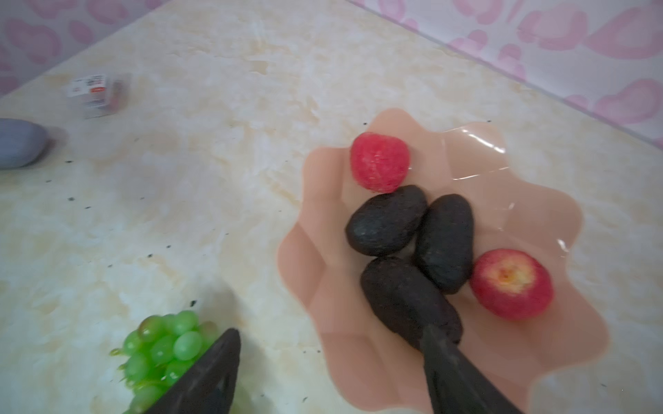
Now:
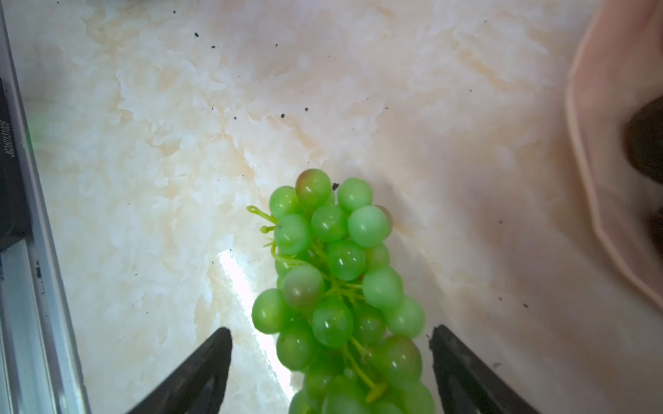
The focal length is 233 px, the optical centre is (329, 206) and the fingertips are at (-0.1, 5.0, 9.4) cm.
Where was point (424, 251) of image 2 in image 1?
[256, 334]
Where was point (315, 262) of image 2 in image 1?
[157, 380]
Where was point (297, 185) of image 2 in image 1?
[139, 330]
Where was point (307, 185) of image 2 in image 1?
[146, 329]
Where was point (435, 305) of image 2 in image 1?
[265, 370]
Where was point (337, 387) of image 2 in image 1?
out of view
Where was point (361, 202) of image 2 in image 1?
[186, 328]
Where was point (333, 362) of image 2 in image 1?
out of view
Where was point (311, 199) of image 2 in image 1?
[149, 338]
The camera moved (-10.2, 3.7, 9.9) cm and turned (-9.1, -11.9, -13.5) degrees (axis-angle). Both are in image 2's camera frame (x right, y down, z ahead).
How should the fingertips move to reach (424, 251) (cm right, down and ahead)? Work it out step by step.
Same point in image 1: (256, 334)
Lens distortion: small
With the camera's turn undone = (256, 334) rotated by (9.1, 11.9, 13.5) degrees = (289, 272)
Shift in x = 289 - 424 = -135 px
Pixels from centre = 289 - 329 = -40 px
Depth = (focal length * move right - pixels from centre * move ahead) / shift = (233 * (-10.2) - (-40) * 9.9) / (-135) = (-2376.6 - (-396)) / (-135) = -1980.6 / (-135) = 14.7 cm
Right of the camera = (x - centre x) * depth / focal length = (424 - 329) * 14.7 / 233 = 6.0 cm
Down from the camera = (y - centre y) * depth / focal length = (251 - 206) * 14.7 / 233 = 2.8 cm
From the fingertips = (right, down, depth) - fingertips = (6.0, 2.8, 14.7) - (-0.1, 5.0, 9.4) = (6.1, -2.2, 5.3) cm
Between the fingers? no
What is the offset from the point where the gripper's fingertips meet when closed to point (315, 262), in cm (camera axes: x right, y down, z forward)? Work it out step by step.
Same point in image 1: (157, 380)
Lens distortion: small
With the camera's turn undone = (157, 380) rotated by (9.1, 11.9, 13.5) degrees = (208, 282)
Shift in x = 208 - 315 = -107 px
Pixels from centre = 208 - 329 = -121 px
Depth = (focal length * move right - pixels from centre * move ahead) / shift = (233 * (-10.2) - (-121) * 9.9) / (-107) = (-2376.6 - (-1197.9)) / (-107) = -1178.7 / (-107) = 11.0 cm
Right of the camera = (x - centre x) * depth / focal length = (315 - 329) * 11.0 / 233 = -0.7 cm
Down from the camera = (y - centre y) * depth / focal length = (262 - 206) * 11.0 / 233 = 2.6 cm
From the fingertips = (right, down, depth) - fingertips = (-0.7, 2.6, 11.0) - (-0.1, 5.0, 9.4) = (-0.6, -2.4, 1.6) cm
Between the fingers? no
